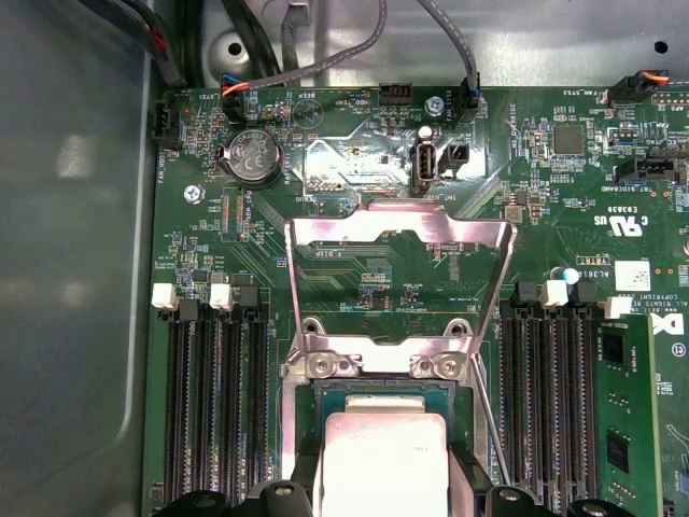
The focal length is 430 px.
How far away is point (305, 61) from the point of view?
0.187 metres

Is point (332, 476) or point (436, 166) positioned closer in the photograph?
point (332, 476)

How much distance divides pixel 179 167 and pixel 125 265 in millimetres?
44

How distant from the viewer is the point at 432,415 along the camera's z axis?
14.7 centimetres

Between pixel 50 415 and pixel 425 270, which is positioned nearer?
pixel 50 415

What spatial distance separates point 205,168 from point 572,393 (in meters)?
0.163

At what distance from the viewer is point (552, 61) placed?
182 millimetres

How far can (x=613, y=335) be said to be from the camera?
14.3 centimetres

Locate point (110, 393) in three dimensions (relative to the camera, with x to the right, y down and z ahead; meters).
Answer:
(-0.080, 0.044, 0.144)

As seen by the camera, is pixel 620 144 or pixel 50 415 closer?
pixel 50 415

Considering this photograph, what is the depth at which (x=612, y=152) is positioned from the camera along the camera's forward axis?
0.165 meters

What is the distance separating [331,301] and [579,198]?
10.4 cm

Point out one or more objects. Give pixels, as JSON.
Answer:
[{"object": "cpu cover", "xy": [399, 222]}]

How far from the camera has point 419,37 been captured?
0.183m

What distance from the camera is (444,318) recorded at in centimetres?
16.1

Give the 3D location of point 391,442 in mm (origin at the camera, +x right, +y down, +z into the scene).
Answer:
(16, 61, 145)

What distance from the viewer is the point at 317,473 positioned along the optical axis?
4.90 inches

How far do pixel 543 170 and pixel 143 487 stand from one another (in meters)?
0.194
